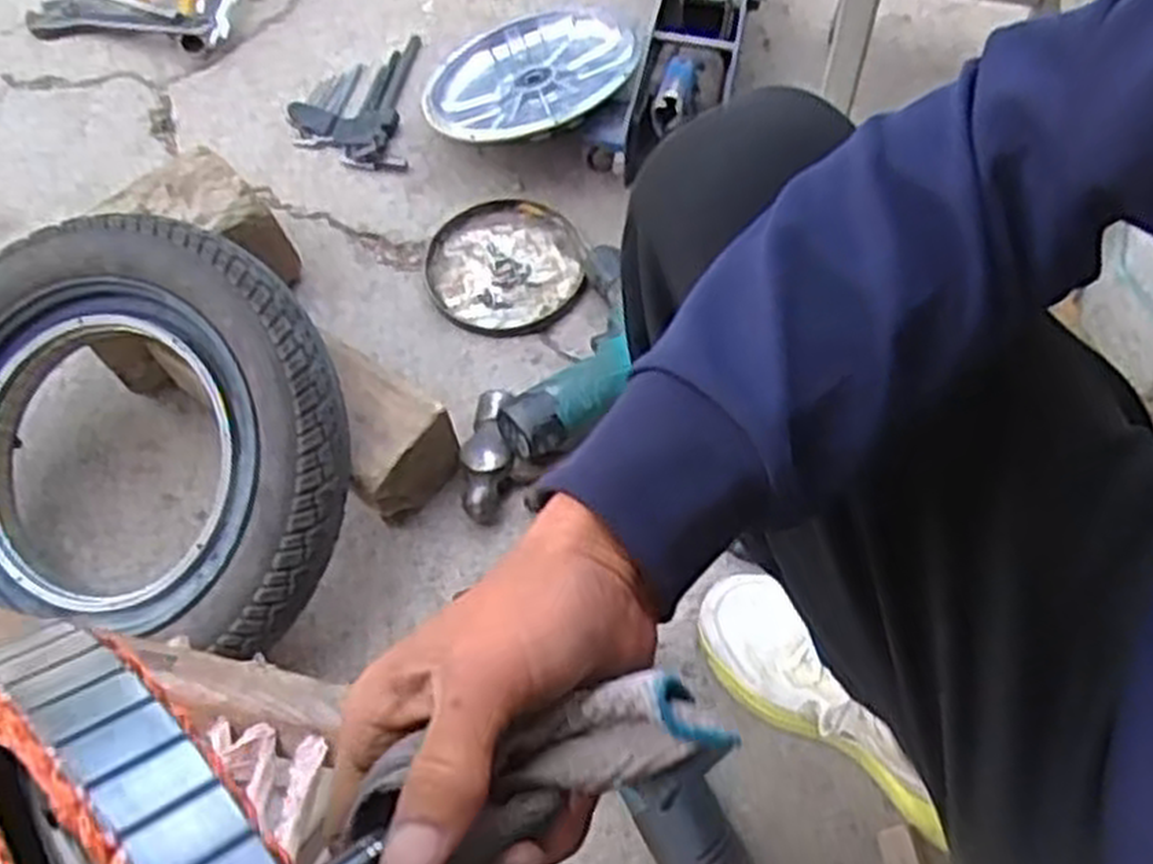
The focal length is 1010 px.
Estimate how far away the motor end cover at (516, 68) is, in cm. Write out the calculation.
Edge pixels: (421, 109), (638, 39)
True span ≈ 22.0 cm
Apparent span = √((638 - 421)² + (109 - 39)²) = 228 px
Depth = focal length · true span / apparent span = 1010 · 22.0 / 228 = 97.5 cm
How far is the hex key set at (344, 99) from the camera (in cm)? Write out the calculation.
Edge pixels: (301, 145), (421, 39)
True span ≈ 16.1 cm
Apparent span = √((421 - 301)² + (145 - 39)²) = 160 px
Depth = focal length · true span / apparent span = 1010 · 16.1 / 160 = 101.6 cm
